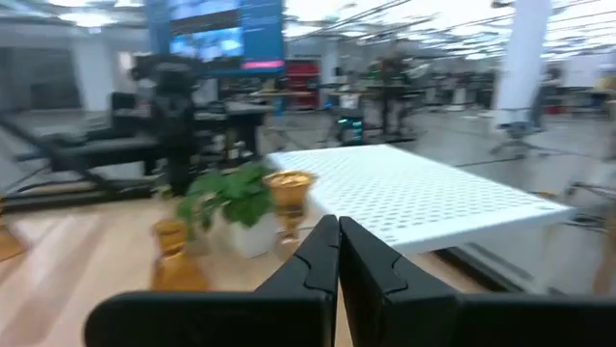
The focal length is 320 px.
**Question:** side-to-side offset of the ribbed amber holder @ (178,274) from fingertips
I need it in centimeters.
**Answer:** 16.5 centimeters to the left

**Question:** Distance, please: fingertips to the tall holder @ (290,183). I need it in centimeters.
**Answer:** 9.1 centimeters

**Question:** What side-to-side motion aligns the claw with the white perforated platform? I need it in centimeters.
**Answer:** 10.3 centimeters to the right

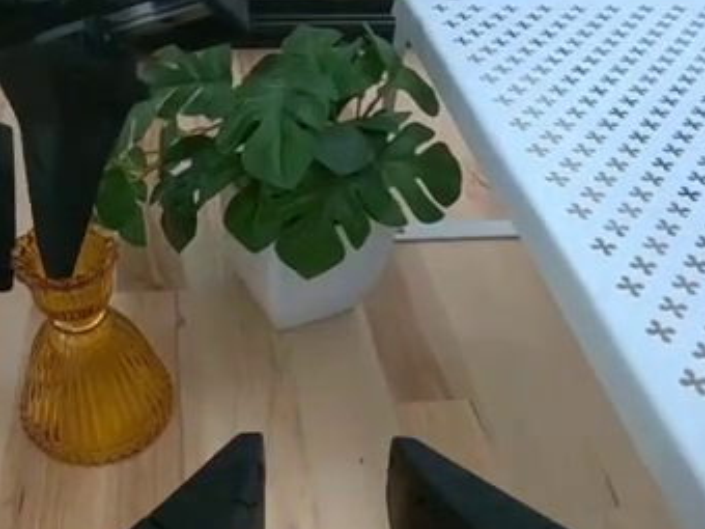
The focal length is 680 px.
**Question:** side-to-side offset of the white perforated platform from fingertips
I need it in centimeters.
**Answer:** 13.4 centimeters to the right

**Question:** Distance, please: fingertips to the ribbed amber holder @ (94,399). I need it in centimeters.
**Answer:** 19.2 centimeters

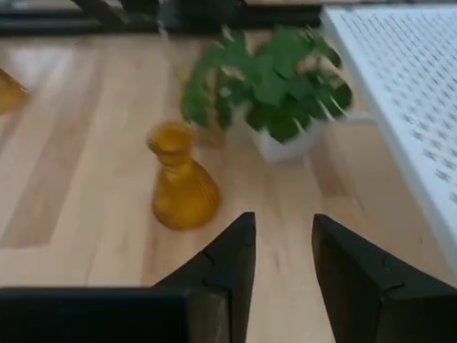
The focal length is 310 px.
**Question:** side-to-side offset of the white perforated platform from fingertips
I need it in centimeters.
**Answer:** 14.3 centimeters to the right

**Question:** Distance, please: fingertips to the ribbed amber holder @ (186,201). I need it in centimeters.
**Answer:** 19.6 centimeters

